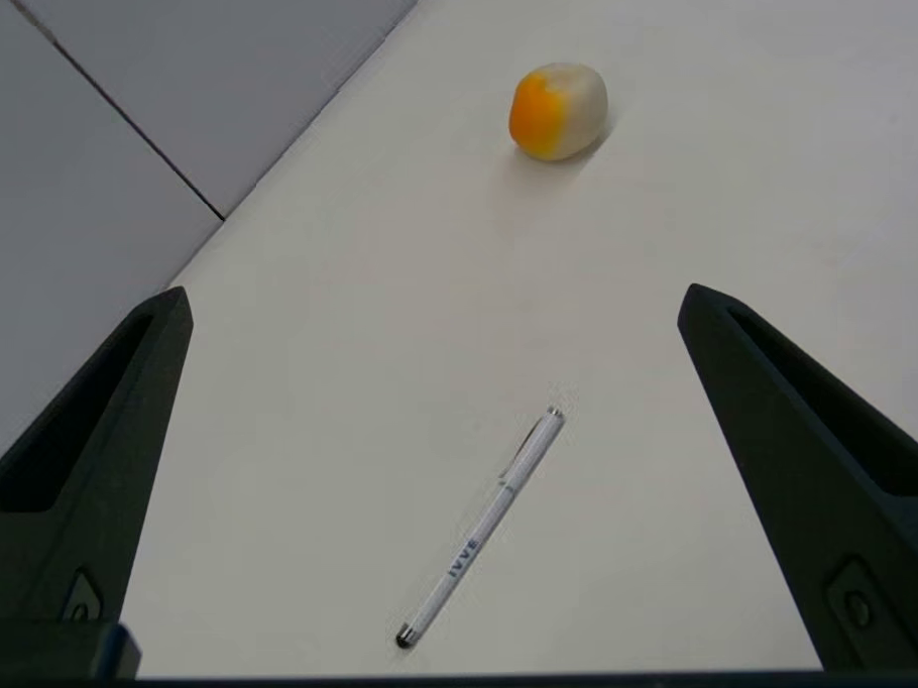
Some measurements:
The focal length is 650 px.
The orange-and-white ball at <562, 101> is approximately 5.9 cm in width.
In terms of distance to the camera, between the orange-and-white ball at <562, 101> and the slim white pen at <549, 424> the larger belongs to the orange-and-white ball.
